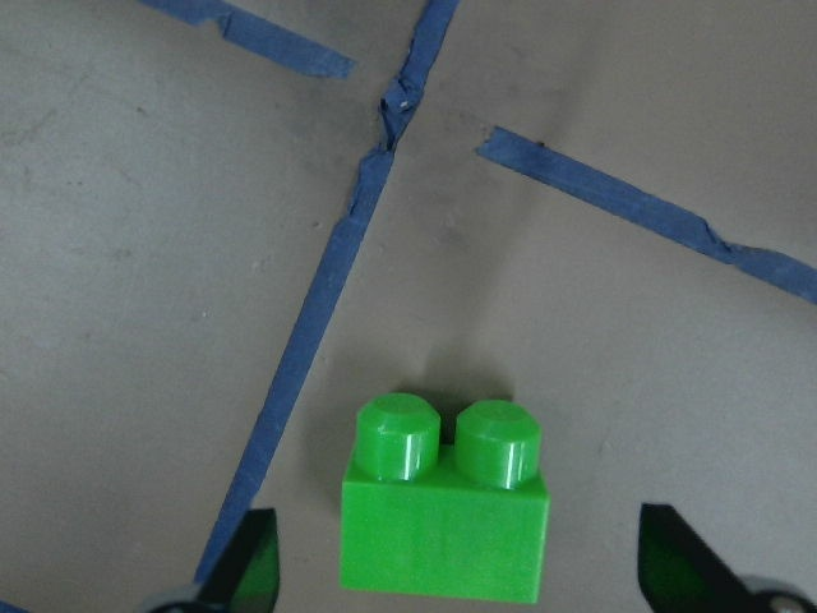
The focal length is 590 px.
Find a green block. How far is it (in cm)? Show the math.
Pixel: (443, 520)
Edge pixels: (342, 488), (548, 504)
Size in pixels = sqrt((548 - 342)**2 + (504 - 488)**2) = 207 px
Physical size ~ 6.2 cm
Depth = focal length * physical size / size in pixels = 590 * 6.2 / 207 = 17.7 cm
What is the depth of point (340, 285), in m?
0.194
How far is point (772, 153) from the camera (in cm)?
17.7
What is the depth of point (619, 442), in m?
0.202
